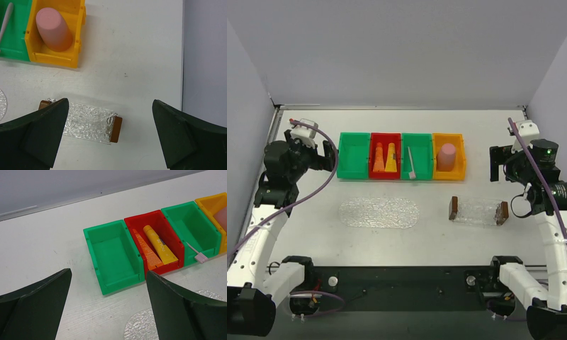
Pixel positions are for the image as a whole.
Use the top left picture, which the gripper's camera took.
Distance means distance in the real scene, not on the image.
Straight-line distance, the spot at x=170, y=71 to the spot at x=23, y=124? Answer: 43.7 centimetres
Straight-line distance, the spot at x=133, y=87 to the spot at x=223, y=95? Answer: 22.7 centimetres
Straight-line distance, the spot at x=170, y=116 to the spot at x=164, y=149? Answer: 3.2 centimetres
distance camera the spot at x=71, y=109 Answer: 38.7 centimetres
Is the spot at x=133, y=87 nearer than 19 centimetres to the camera or not? Answer: Nope
Compute the depth of the spot at x=170, y=71 in camera coordinates. Answer: 44.2 centimetres
Depth reading at the spot at x=223, y=95? Answer: 34.3 centimetres
The spot at x=23, y=124 and the spot at x=170, y=116: which one is nearer to the camera? Answer: The spot at x=23, y=124
